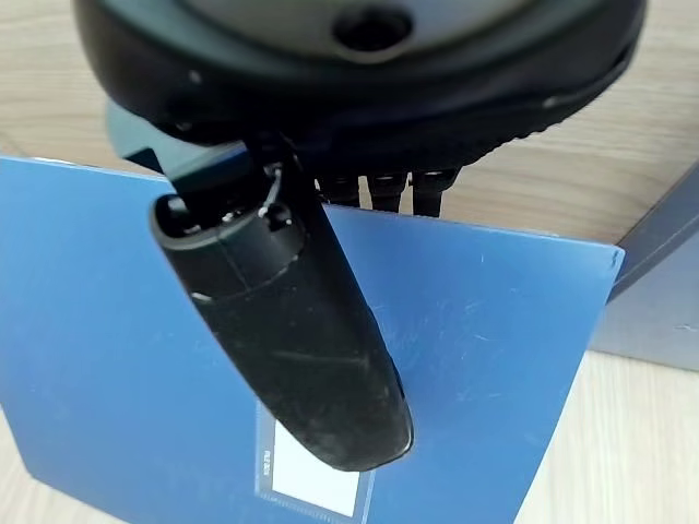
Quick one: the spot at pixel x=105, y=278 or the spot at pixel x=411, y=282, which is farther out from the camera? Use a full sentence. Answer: Seen from the camera, of the spot at pixel x=411, y=282 and the spot at pixel x=105, y=278 the further one is the spot at pixel x=105, y=278.
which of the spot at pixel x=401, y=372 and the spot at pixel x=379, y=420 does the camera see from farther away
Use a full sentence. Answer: When the spot at pixel x=401, y=372 and the spot at pixel x=379, y=420 are compared by camera distance, the farther is the spot at pixel x=401, y=372.
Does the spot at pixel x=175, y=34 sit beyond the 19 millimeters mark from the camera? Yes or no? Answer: yes
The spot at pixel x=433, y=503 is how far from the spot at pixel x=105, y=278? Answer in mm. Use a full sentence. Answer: Taking depth into account, the spot at pixel x=105, y=278 and the spot at pixel x=433, y=503 are 175 millimeters apart.
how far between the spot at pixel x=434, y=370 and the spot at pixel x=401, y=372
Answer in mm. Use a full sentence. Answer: Measured point to point, the spot at pixel x=434, y=370 and the spot at pixel x=401, y=372 are 12 millimeters apart.
